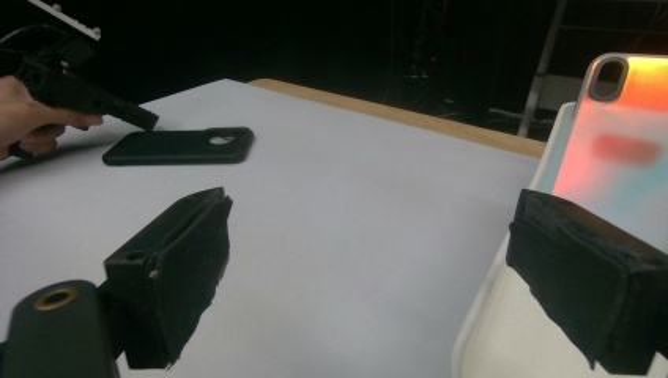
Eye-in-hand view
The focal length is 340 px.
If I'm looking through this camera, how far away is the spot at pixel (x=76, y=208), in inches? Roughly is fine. approx. 13 inches
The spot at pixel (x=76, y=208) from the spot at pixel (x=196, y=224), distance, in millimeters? approx. 327 millimeters
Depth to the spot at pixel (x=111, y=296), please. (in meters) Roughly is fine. approx. 0.06 meters
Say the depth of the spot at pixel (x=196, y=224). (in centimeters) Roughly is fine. approx. 7 centimeters
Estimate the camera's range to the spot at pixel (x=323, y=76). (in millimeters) approx. 1622 millimeters
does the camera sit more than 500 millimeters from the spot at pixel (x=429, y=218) no
